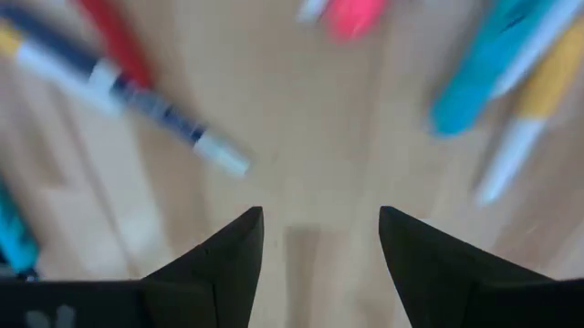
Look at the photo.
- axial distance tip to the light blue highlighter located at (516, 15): 2.4 cm
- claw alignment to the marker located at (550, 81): right by 9.8 cm, up by 4.6 cm
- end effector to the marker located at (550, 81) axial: 3.2 cm
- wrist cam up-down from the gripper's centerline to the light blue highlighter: up by 7.0 cm
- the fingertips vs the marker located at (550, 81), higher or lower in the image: lower
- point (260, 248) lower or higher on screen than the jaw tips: lower
